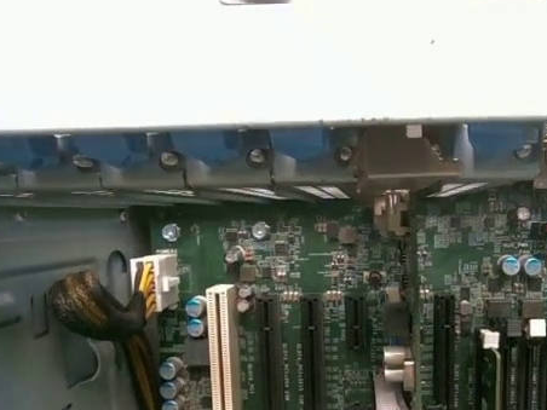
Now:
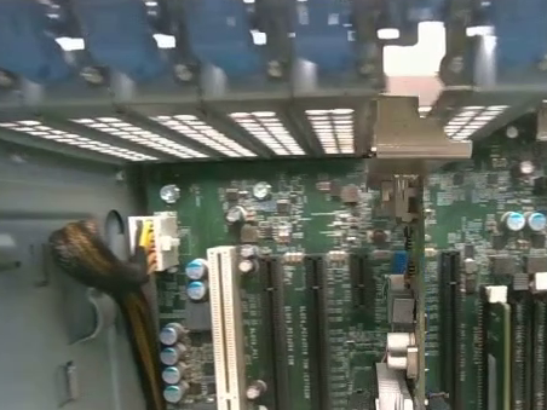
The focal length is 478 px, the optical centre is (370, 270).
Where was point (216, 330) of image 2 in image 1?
[213, 366]
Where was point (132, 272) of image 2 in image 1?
[128, 321]
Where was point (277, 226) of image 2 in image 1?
[275, 266]
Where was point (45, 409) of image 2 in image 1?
out of view
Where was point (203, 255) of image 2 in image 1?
[203, 293]
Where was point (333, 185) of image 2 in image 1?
[330, 227]
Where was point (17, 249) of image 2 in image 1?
[17, 305]
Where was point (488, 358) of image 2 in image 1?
[481, 401]
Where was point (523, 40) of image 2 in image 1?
[498, 137]
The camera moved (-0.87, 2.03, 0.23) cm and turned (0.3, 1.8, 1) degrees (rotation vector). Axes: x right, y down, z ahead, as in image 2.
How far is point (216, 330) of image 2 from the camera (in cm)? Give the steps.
In image 1: (213, 366)
Lens distortion: small
Corrected for the turn = (213, 366) rotated by (-0.3, -1.8, -1) degrees = (198, 373)
Shift in y = 373 - 330 = 43 px
Pixels from centre = 373 - 270 = 103 px
Depth = (focal length · move down - pixels from centre · move ahead) / shift = (478 · 2.03 - 103 · 0.23) / 43 = (970.34 - 23.69) / 43 = 946.65 / 43 = 22.0 cm
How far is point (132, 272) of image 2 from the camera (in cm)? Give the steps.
In image 1: (128, 321)
Lens distortion: small
Corrected for the turn = (128, 321) rotated by (-0.3, -1.8, -1) degrees = (110, 329)
Shift in y = 329 - 272 = 57 px
Pixels from centre = 329 - 270 = 59 px
Depth = (focal length · move down - pixels from centre · move ahead) / shift = (478 · 2.03 - 59 · 0.23) / 57 = (970.34 - 13.57) / 57 = 956.77 / 57 = 16.8 cm
